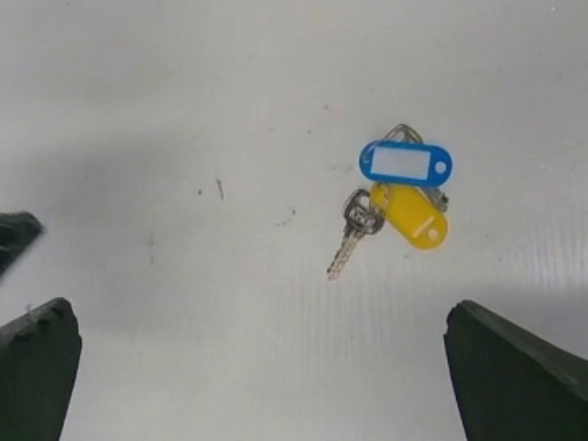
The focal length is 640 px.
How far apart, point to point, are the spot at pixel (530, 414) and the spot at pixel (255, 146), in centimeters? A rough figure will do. Around 30 cm, point to point.
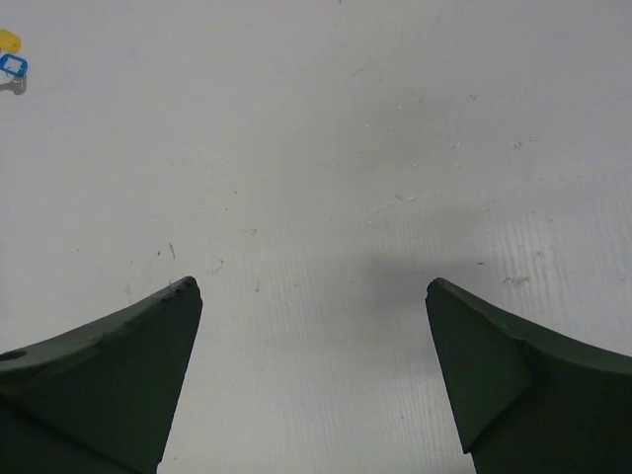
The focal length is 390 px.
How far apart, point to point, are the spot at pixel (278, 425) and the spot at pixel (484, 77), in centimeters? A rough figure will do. Around 31 cm, point to point.
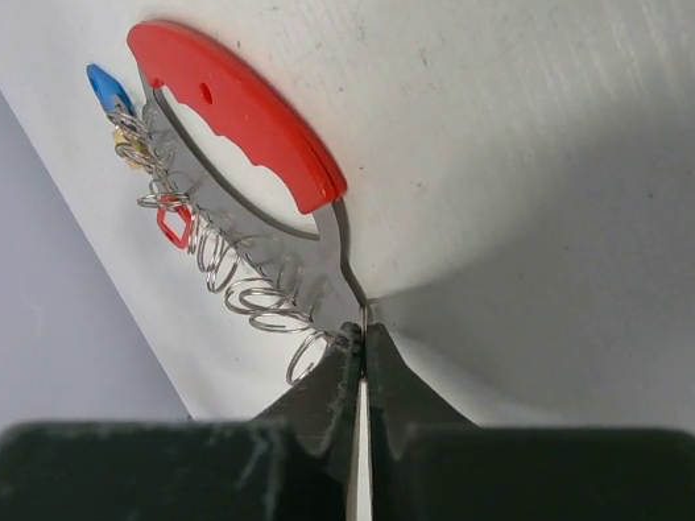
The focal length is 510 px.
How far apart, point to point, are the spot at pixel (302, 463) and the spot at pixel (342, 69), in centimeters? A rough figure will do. Around 9 cm, point to point.
